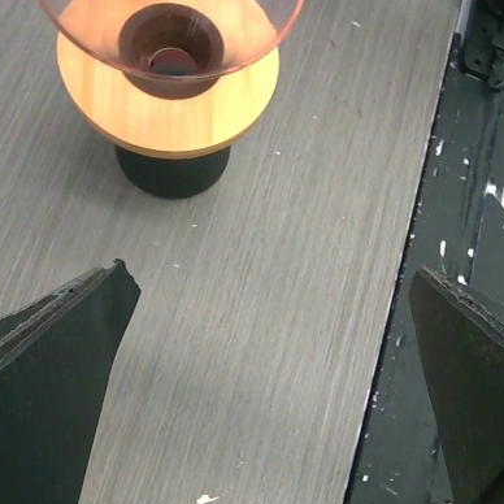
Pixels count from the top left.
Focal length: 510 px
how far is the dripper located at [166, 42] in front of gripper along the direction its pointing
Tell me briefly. Roughly 18.9 cm.
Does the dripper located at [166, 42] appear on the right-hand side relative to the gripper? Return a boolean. false
